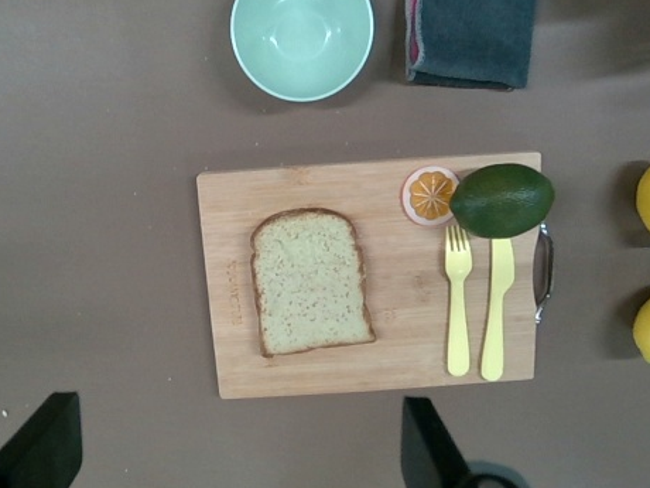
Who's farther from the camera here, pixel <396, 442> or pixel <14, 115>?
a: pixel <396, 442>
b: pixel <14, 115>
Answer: a
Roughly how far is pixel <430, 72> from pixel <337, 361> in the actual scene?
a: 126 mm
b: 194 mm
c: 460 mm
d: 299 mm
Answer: d
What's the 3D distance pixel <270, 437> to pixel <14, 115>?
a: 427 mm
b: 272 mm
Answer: a
